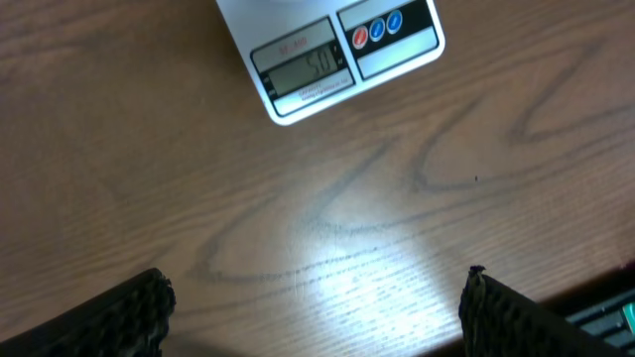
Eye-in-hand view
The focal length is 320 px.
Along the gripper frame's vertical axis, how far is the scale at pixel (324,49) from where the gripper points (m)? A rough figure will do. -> 0.05 m up
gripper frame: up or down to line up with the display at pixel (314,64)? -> Up
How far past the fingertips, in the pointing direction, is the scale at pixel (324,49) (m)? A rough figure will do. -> 0.20 m
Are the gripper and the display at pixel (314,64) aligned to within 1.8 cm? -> No
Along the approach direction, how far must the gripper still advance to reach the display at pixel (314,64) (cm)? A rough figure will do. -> 19 cm
